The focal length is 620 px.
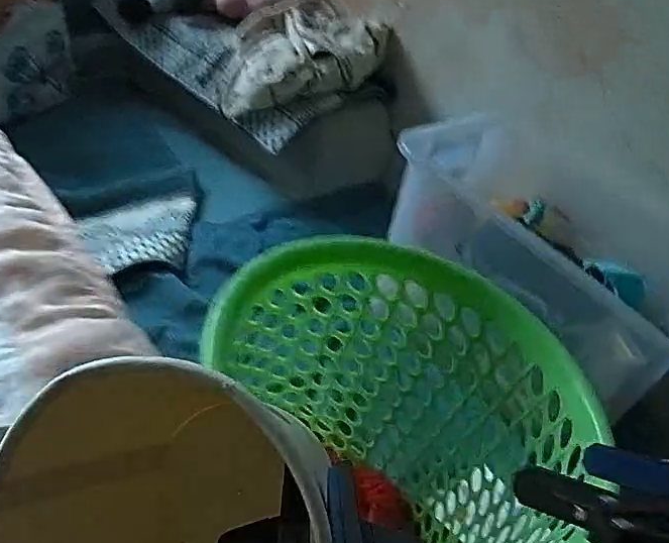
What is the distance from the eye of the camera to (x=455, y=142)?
860mm

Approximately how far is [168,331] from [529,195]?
608mm

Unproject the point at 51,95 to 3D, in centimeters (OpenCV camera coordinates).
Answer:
(-55.1, -35.7, 110.5)

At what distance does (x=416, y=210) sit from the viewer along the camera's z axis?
76.7 cm

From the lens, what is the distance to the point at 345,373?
498mm

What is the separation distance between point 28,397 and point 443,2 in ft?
3.092

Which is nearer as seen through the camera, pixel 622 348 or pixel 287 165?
pixel 622 348

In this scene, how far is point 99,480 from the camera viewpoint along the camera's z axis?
126mm

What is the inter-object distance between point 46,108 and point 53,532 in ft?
3.825

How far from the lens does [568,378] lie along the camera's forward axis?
1.352ft

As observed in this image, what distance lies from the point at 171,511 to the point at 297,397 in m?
0.369

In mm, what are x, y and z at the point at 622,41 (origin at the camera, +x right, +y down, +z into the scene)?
(422, -343, 802)

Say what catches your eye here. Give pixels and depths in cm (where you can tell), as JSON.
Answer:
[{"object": "empty paper cup", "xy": [119, 495], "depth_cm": 12.9}, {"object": "green mesh basket", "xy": [413, 361]}]

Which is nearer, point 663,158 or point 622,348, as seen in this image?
point 622,348

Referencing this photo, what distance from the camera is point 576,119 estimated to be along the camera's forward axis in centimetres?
89.2

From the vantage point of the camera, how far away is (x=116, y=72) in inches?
49.11

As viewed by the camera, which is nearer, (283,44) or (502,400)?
(502,400)

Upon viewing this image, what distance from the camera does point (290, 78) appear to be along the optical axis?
37.35 inches
